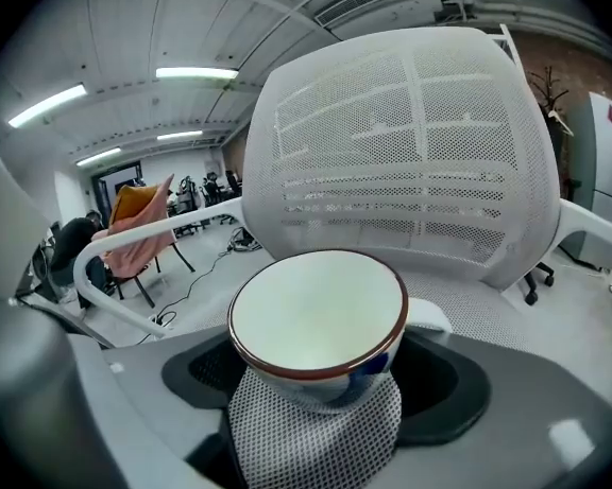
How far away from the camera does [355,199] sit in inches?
8.66

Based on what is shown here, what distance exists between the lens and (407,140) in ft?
0.521

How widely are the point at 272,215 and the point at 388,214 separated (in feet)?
0.617

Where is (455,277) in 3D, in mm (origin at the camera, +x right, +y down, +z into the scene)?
(220, 48, 181)

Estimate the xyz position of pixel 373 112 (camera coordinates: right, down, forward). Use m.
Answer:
(0.088, -0.178, 0.170)

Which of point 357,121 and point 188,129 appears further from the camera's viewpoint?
point 188,129

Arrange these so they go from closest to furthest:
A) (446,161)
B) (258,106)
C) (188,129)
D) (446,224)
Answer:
(446,161) → (446,224) → (258,106) → (188,129)

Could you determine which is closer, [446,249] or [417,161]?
[417,161]

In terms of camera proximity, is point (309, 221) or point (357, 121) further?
point (309, 221)

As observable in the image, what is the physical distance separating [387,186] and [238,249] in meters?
1.570

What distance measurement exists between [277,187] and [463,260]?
0.307 meters

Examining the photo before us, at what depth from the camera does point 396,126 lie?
161 mm

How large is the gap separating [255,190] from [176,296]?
113.6 centimetres

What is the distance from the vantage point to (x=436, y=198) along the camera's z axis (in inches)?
6.39

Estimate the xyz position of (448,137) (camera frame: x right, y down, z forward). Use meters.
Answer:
(0.166, -0.128, 0.129)

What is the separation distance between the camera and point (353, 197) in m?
0.220

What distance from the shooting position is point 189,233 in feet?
9.879

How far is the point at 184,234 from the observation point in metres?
2.958

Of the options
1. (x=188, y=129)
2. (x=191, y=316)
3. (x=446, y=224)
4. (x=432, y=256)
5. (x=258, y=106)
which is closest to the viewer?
(x=446, y=224)

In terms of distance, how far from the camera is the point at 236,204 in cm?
27.7

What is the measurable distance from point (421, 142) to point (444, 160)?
1.41 inches

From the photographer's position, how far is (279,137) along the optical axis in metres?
0.236

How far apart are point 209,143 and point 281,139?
6218 millimetres
